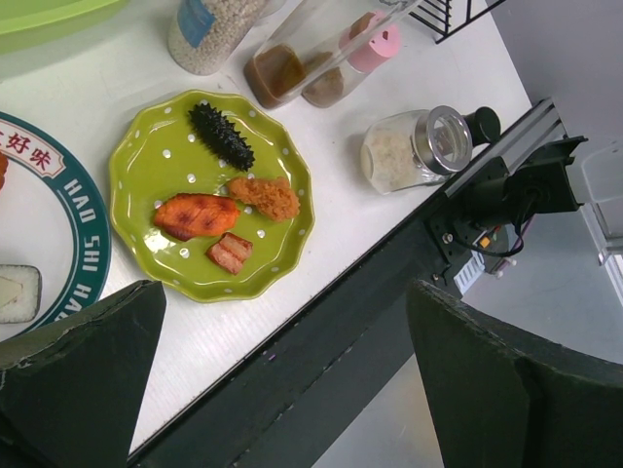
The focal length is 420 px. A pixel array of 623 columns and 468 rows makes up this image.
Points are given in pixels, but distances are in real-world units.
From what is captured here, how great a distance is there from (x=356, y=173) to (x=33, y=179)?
32.8cm

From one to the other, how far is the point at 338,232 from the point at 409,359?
17.8 cm

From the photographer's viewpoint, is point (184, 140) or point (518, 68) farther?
point (518, 68)

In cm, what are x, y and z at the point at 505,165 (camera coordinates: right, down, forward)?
(29.0, -10.3, 65.0)

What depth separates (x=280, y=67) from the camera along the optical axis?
39.5 centimetres

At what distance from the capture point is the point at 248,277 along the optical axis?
39.9 centimetres

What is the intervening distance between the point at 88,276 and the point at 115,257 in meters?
0.028

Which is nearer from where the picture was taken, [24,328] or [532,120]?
[24,328]

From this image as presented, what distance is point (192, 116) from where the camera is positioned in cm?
38.1

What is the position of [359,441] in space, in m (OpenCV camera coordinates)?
(0.052, 0.225, 0.460)

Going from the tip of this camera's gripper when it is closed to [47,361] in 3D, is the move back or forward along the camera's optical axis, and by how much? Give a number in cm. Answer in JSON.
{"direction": "back", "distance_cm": 7.3}

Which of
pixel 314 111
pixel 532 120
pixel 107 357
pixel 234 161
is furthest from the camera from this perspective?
pixel 532 120

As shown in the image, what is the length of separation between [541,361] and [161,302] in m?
0.116

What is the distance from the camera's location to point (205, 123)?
0.379 metres

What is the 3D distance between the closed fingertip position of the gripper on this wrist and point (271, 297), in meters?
0.277

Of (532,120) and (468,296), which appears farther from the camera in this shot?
(532,120)

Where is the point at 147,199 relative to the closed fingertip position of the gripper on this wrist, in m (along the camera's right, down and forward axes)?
(-0.131, -0.050, 0.208)

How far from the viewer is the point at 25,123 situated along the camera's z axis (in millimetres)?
301

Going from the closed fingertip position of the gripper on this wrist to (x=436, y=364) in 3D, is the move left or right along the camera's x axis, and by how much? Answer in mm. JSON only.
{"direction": "right", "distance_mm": 46}

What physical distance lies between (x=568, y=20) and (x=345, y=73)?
0.486 meters

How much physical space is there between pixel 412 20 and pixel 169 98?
0.373m

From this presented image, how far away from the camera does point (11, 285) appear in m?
0.281

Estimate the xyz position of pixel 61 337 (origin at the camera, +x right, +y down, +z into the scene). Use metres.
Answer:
(-0.054, 0.022, 0.087)

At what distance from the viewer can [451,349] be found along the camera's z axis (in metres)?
0.112

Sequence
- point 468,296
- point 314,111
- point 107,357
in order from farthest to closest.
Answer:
point 468,296
point 314,111
point 107,357

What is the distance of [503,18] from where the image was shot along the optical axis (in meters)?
0.744

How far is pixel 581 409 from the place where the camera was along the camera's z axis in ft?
0.205
